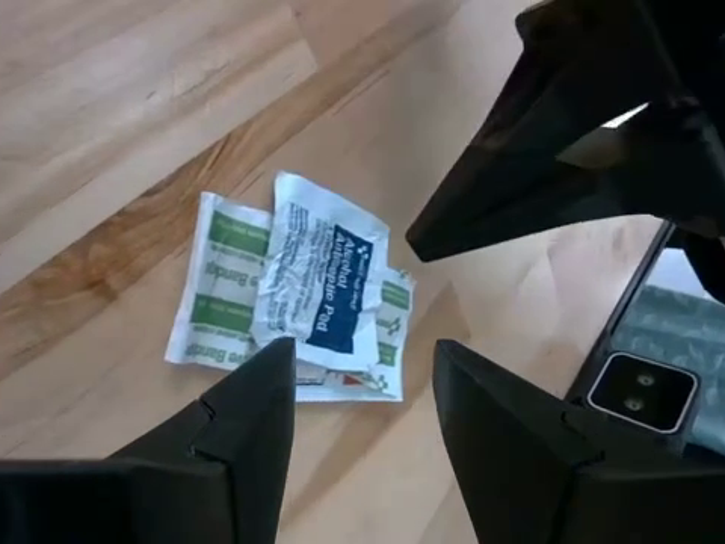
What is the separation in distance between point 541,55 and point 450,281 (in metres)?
0.08

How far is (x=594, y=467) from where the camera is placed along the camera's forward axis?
0.185 feet

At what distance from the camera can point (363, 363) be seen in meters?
0.16

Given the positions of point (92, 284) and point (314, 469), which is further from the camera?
point (314, 469)

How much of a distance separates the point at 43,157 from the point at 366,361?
0.349 ft

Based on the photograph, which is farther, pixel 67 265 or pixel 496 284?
pixel 496 284

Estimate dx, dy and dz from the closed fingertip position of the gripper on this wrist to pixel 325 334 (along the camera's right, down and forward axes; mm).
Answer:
(-11, -2, 34)

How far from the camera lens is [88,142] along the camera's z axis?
97mm

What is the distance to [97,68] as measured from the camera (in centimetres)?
9.6

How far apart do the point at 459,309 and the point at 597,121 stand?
9.3cm

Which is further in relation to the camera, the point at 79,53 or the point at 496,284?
the point at 496,284

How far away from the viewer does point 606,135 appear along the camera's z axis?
148 mm

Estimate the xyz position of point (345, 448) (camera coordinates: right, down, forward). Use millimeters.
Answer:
(-6, 60, 166)

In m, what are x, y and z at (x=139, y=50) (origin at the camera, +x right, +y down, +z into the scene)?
(-0.048, -0.048, 0.102)

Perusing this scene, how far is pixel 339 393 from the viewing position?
0.15m

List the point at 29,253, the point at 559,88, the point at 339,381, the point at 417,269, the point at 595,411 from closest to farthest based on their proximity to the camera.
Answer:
the point at 29,253 → the point at 559,88 → the point at 339,381 → the point at 417,269 → the point at 595,411

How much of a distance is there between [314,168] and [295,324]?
0.04 metres

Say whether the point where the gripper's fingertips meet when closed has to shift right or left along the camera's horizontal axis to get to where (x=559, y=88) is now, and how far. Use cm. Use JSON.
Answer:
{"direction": "right", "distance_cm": 5.0}

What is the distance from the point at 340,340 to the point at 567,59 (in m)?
0.10

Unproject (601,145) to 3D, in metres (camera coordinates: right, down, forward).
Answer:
(0.068, -0.036, 0.145)

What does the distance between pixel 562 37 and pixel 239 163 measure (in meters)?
0.10

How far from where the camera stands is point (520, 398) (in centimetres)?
7.6

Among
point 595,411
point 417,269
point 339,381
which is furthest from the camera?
point 595,411

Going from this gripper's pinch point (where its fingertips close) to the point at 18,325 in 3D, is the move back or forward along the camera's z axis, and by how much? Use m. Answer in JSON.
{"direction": "back", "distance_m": 0.018}

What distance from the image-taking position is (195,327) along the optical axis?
0.12 meters

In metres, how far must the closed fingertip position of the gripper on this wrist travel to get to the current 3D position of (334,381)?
0.04

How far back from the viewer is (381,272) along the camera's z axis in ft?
0.53
